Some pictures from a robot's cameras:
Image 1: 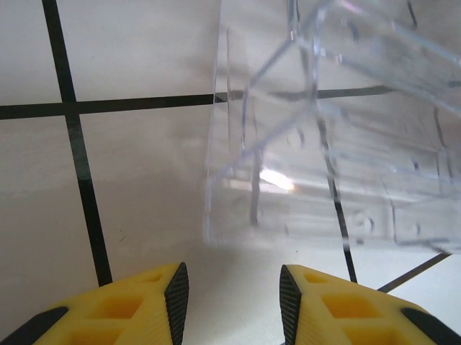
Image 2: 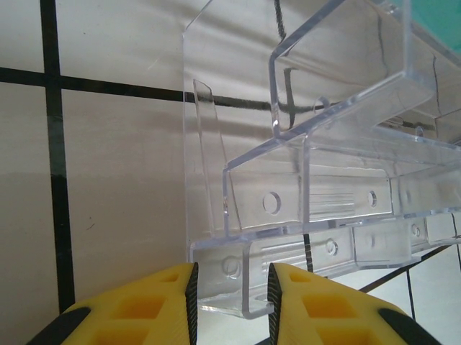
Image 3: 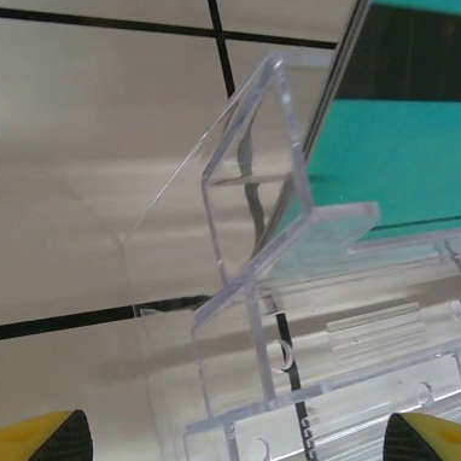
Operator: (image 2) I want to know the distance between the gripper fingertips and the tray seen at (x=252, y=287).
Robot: approx. 0.023 m
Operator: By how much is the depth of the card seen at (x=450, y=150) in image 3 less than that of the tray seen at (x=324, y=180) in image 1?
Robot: 0.049 m
